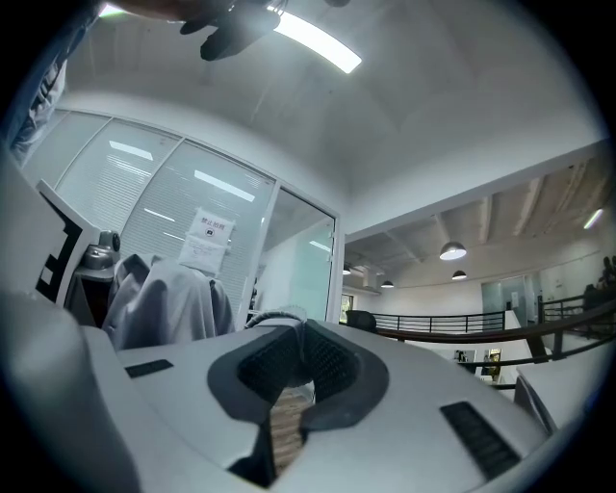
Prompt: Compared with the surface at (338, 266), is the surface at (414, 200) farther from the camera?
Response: No.

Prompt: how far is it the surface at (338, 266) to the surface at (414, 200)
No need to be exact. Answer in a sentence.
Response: Measured in 3D, the distance from the surface at (338, 266) to the surface at (414, 200) is 4 ft.

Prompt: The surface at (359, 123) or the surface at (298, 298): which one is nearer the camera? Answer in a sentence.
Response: In the comparison between the surface at (359, 123) and the surface at (298, 298), the closer to the camera is the surface at (298, 298).

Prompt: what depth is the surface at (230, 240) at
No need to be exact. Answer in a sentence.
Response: The surface at (230, 240) is at a depth of 4 ft.

